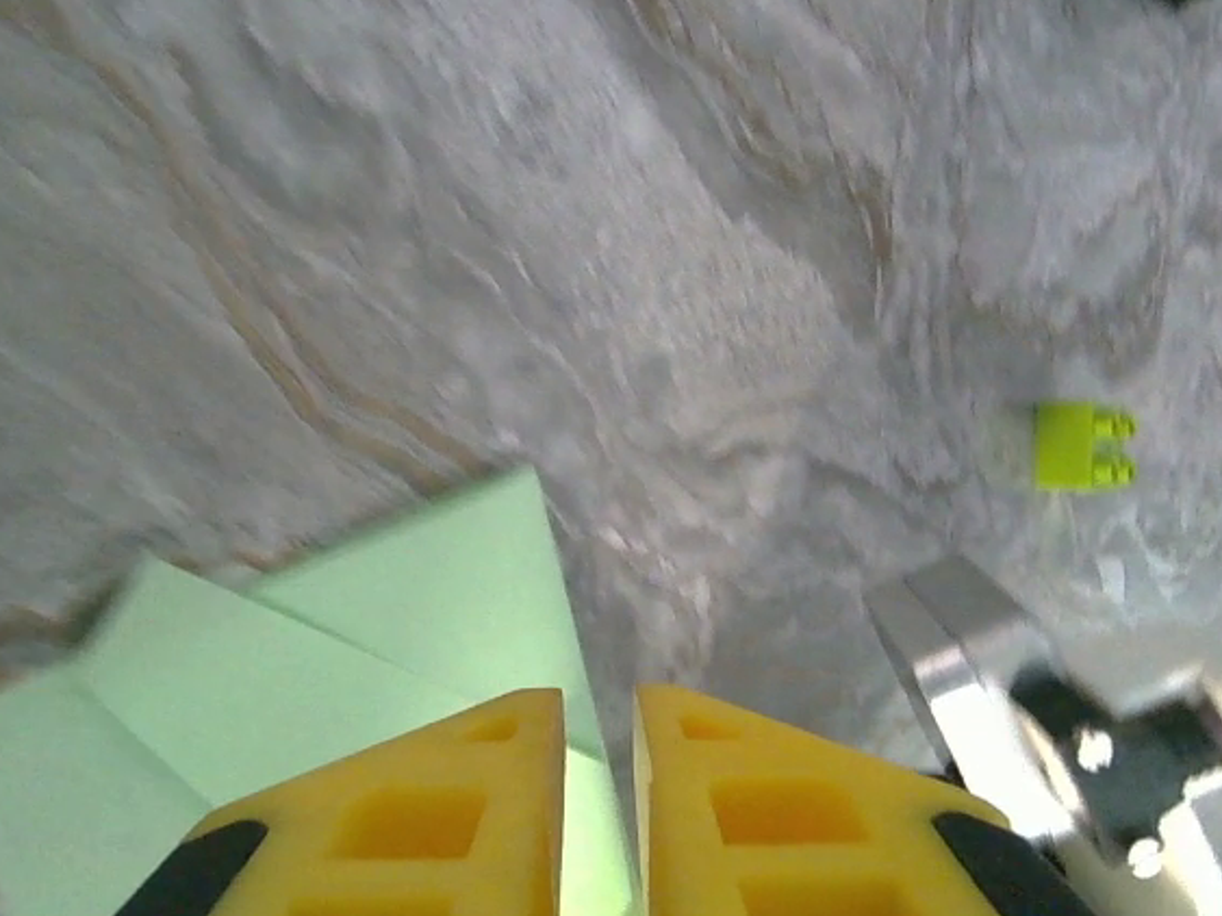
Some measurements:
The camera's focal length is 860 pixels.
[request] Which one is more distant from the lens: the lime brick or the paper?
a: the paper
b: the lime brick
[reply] b
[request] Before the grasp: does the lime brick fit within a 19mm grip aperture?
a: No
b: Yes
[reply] a
